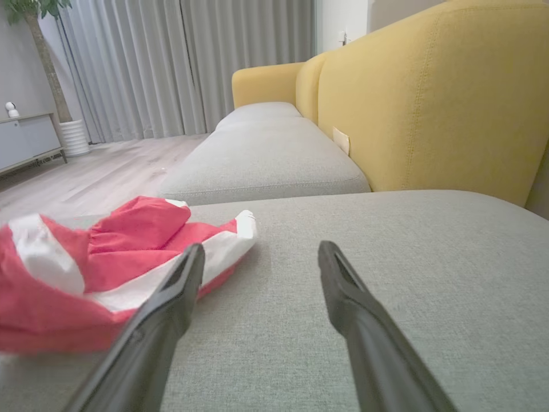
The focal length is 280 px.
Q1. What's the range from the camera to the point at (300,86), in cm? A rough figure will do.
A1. Somewhere near 226 cm.

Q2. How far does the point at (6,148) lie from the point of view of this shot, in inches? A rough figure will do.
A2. 82 in, roughly.

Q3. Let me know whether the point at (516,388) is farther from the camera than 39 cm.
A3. No

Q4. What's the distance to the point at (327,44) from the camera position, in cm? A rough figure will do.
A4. Close to 278 cm.

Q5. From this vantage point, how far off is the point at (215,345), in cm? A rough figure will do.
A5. I'd say 21 cm.

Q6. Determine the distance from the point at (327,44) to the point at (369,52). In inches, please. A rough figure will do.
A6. Straight line: 90 in.

